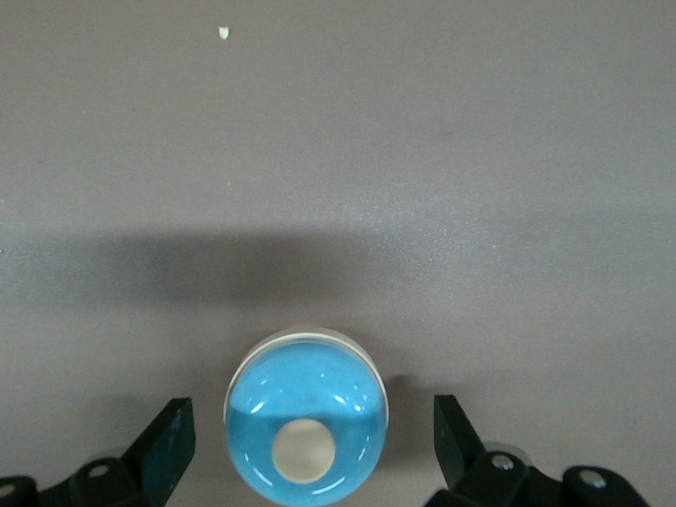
Find the depth of the surface at (202, 71). Answer: It's about 6.4 inches away.
Find the depth of the surface at (452, 332). Answer: It's about 6.6 inches away.
Find the depth of the surface at (85, 94). Answer: It's about 6.3 inches away.
Find the depth of the surface at (443, 22). Answer: It's about 6.6 inches away.
